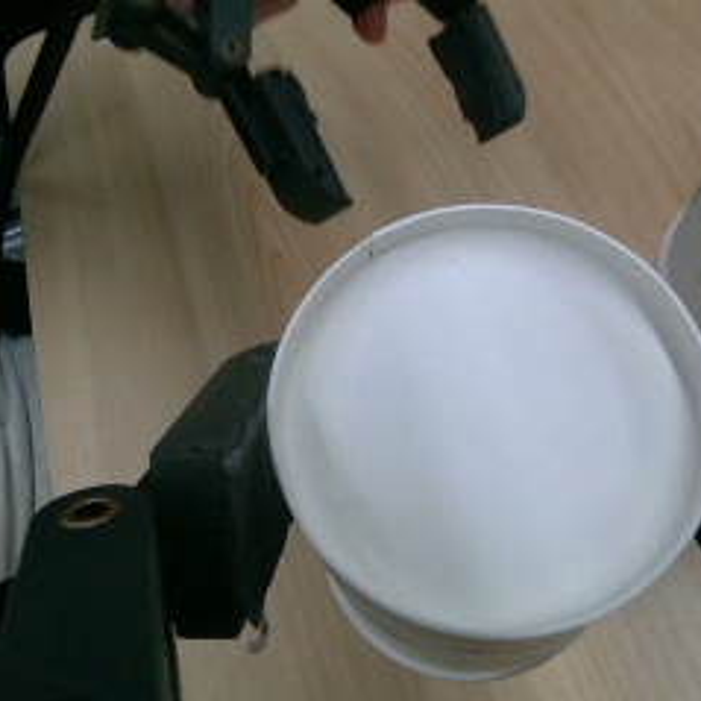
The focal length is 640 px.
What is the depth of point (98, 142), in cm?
37.7
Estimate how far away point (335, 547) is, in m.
0.072
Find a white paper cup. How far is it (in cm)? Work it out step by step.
Pixel: (497, 426)
Edge pixels: (356, 247), (620, 603)
Size in the image = √((620 - 356)² + (603 - 247)²) = 443 px
True size ≈ 5.4 cm
Depth = focal length · true size / size in the image = 640 · 5.4 / 443 = 7.8 cm
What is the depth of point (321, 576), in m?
0.247
